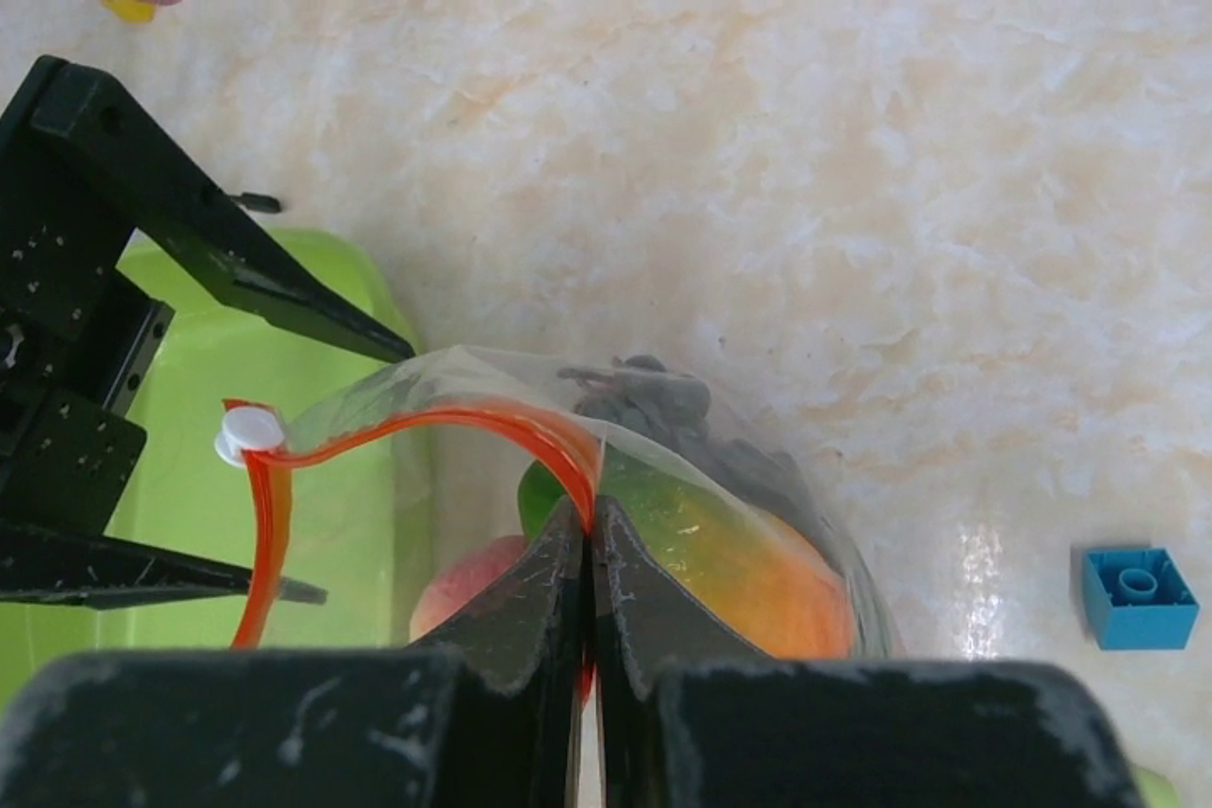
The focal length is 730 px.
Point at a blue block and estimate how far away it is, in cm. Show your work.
Position in the image: (1142, 606)
Endpoints: (1141, 549), (1141, 648)
Size in the image = 648 - 549 = 99 px
Real size ≈ 4.2 cm
Distance = focal length × real size / size in the image = 730 × 4.2 / 99 = 31.0 cm
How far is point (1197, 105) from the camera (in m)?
0.34
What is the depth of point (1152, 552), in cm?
31.2
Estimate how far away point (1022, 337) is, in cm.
34.8
